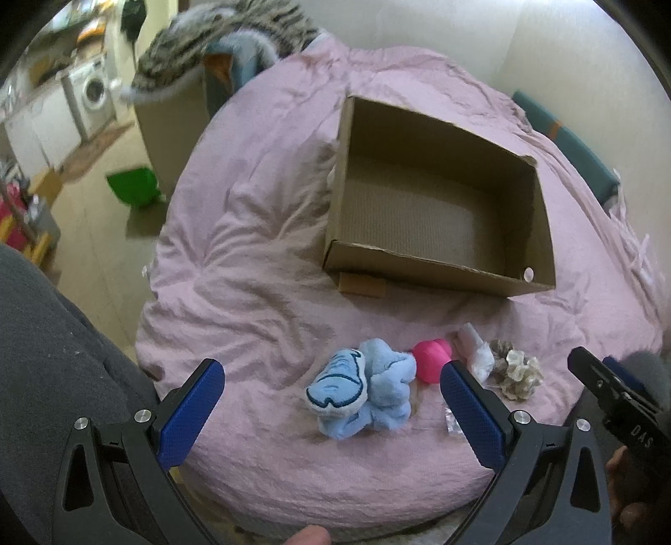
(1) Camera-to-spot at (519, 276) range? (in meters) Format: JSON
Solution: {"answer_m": 0.303}
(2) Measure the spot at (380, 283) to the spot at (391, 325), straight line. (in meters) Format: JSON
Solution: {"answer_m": 0.048}
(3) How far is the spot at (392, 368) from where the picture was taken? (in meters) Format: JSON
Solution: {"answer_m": 0.185}
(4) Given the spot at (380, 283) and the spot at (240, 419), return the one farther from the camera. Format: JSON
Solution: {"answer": "spot at (380, 283)"}
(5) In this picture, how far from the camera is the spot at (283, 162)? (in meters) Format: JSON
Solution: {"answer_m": 0.368}
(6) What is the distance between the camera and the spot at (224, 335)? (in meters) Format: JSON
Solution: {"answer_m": 0.237}
